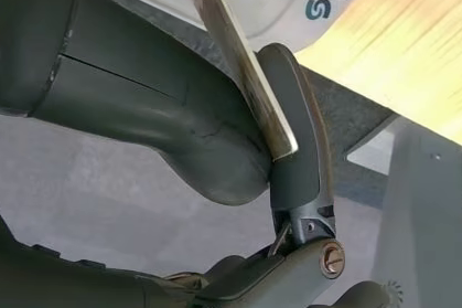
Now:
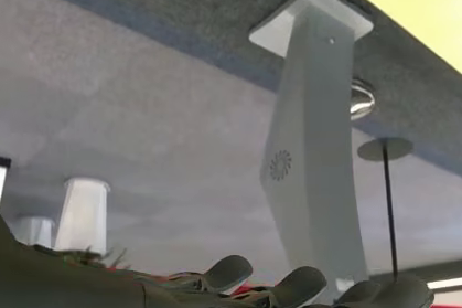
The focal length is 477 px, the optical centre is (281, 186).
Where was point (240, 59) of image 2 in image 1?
[338, 177]
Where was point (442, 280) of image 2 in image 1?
out of view
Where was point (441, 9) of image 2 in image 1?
out of view
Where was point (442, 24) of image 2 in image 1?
out of view
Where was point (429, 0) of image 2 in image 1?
out of view
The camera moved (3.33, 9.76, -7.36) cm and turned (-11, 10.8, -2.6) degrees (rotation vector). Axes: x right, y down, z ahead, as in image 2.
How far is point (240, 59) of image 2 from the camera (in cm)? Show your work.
In image 1: (338, 177)
Lens distortion: small
Corrected for the turn = (338, 177) rotated by (11, -10.8, 2.6) degrees = (250, 85)
Shift in y = 85 − 59 = 26 px
Pixels from centre = 85 − 186 = -101 px
Depth = (focal length × move down − pixels from centre × move ahead) ÷ shift = (477 × 9.76 − (-101) × (-7.36)) ÷ 26 = (4655.52 − 743.36) ÷ 26 = 3912.16 ÷ 26 = 150.5 cm
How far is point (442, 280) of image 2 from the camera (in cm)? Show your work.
In image 1: out of view, so can't triangulate
Depth ≈ 350.2 cm
